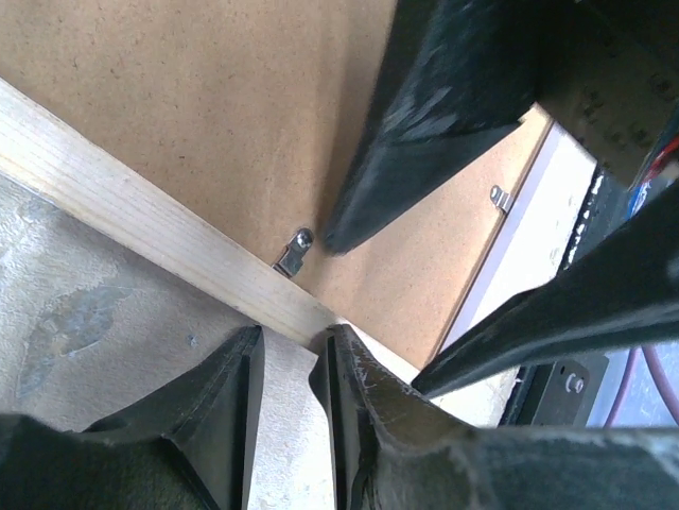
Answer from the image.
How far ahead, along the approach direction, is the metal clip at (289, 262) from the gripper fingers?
1.6 cm.

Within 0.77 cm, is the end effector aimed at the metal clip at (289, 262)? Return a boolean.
False

